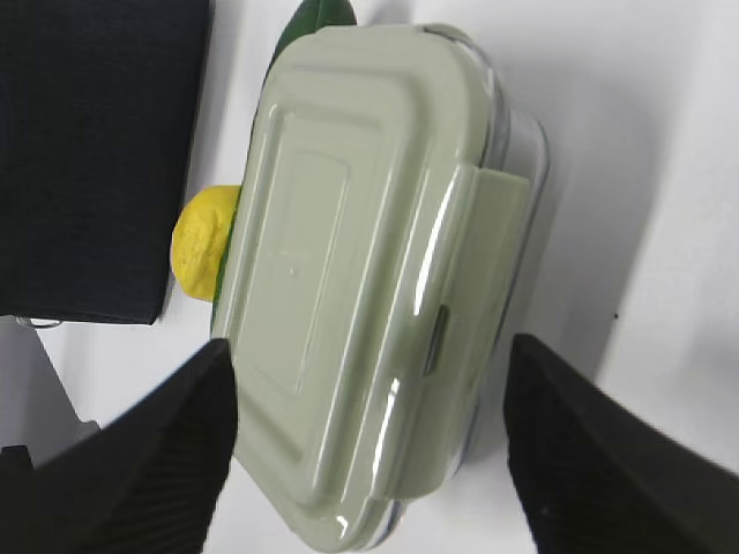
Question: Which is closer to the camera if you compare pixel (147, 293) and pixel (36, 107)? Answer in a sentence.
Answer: Pixel (36, 107) is closer to the camera.

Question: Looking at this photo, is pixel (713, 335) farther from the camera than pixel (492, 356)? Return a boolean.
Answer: false

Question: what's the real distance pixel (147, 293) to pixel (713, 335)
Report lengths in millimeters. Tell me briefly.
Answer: Close to 356 mm.

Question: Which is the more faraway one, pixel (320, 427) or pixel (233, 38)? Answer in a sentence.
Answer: Pixel (233, 38) lies farther out.

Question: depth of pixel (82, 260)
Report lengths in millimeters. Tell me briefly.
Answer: 363 mm, roughly.

